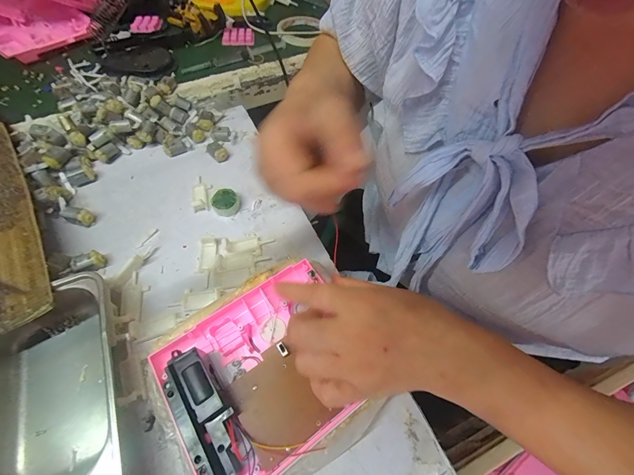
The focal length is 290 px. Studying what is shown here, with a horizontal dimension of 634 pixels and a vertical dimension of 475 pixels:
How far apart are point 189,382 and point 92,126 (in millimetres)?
377

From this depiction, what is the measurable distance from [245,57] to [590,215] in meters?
0.553

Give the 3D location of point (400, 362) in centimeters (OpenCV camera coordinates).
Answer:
(5.7, 8.5, 20.1)

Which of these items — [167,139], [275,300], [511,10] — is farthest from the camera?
[167,139]

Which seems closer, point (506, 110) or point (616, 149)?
point (616, 149)

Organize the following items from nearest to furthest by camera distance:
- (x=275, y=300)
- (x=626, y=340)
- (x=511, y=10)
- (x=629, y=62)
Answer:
(x=629, y=62)
(x=511, y=10)
(x=626, y=340)
(x=275, y=300)

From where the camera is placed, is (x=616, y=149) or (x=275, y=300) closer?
(x=616, y=149)

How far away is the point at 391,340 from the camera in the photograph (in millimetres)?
200

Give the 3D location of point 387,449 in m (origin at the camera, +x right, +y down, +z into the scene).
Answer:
(0.062, 0.187, 0.259)

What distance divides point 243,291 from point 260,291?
0.017m

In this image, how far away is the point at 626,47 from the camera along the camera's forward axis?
0.138 meters

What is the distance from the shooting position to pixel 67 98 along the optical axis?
0.429m

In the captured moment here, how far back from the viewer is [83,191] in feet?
1.244

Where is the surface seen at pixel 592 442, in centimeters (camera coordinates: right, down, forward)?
(17.6, 13.1, 18.7)

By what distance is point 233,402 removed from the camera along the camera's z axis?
0.235 m

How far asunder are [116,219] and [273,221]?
19.3 cm

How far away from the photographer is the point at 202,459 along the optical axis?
20.7 centimetres

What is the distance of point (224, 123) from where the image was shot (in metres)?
0.453

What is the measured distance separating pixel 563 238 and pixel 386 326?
0.121 m

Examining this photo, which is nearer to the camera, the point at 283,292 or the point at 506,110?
the point at 506,110

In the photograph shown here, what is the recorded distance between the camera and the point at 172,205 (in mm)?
374

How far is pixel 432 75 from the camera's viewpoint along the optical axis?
19.9 centimetres

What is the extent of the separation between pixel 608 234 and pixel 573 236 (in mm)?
15
